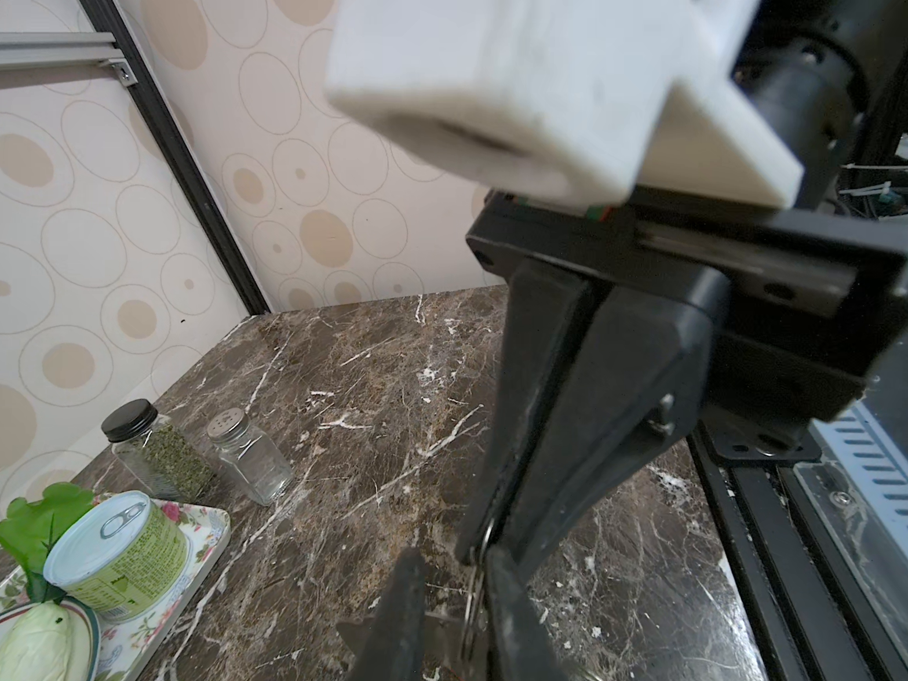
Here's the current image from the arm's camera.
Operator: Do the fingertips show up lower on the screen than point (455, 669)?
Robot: No.
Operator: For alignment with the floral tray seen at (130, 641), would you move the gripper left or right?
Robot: I'd say left.
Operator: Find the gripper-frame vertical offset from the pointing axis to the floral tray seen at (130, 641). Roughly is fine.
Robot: The TCP, moving up or down in the gripper's own frame to center on the floral tray seen at (130, 641), needs to go 24 cm down.
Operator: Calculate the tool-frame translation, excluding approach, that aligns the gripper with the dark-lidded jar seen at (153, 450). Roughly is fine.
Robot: Go 28 cm to the left and 16 cm down.
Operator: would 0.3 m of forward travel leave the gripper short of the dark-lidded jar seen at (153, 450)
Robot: no
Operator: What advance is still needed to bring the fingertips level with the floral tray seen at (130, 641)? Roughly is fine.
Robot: 12 cm from the fingertips.
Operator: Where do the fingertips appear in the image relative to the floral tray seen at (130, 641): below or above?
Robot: The fingertips appear above the floral tray seen at (130, 641) in the image.
